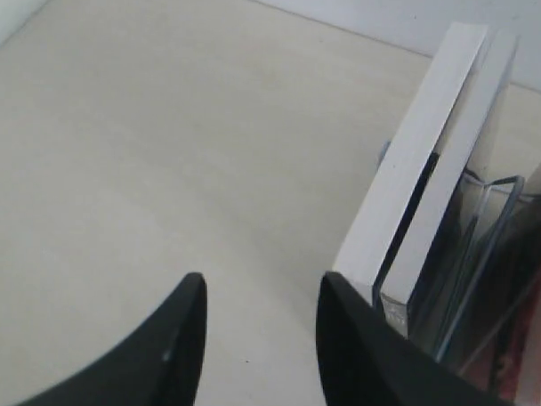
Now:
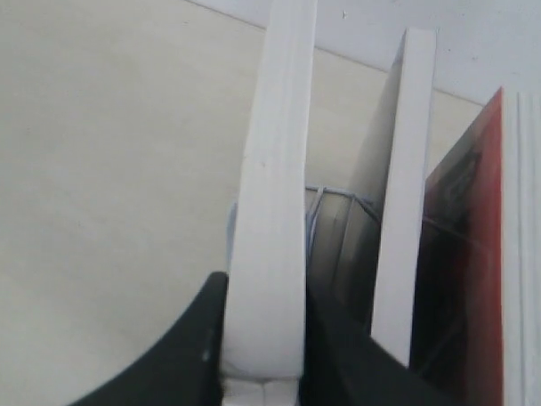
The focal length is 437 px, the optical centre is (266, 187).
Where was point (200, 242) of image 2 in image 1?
[329, 220]
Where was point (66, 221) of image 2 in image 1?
[223, 197]
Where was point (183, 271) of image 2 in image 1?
[315, 242]
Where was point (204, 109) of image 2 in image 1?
[335, 111]
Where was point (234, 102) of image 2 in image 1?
[362, 106]
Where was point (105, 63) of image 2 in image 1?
[255, 75]
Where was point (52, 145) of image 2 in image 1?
[214, 138]
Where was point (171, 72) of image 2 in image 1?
[308, 81]
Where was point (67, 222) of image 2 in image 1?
[224, 197]
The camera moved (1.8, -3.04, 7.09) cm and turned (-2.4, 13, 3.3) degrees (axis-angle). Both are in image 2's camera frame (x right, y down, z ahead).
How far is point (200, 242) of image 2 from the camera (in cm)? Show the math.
Match in image 1: (329, 220)
Lens distortion: small
With the camera's turn undone = (329, 220) rotated by (2.4, -13, -3.3) degrees = (231, 201)
Disparity in y = 201 − 242 = -41 px
Pixels from centre = 201 − 187 = 14 px
Depth = (focal length × move down − pixels from centre × move ahead) / disparity = (437 × (-3.04) − 14 × 7.09) / (-41) = (-1328.48 − 99.26) / (-41) = -1427.74 / (-41) = 34.8 cm
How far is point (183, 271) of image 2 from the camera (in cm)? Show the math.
Match in image 1: (315, 242)
Lens distortion: small
With the camera's turn undone = (315, 242) rotated by (2.4, -13, -3.3) degrees = (218, 223)
Disparity in y = 223 − 271 = -48 px
Pixels from centre = 223 − 187 = 36 px
Depth = (focal length × move down − pixels from centre × move ahead) / disparity = (437 × (-3.04) − 36 × 7.09) / (-48) = (-1328.48 − 255.24) / (-48) = -1583.72 / (-48) = 33.0 cm
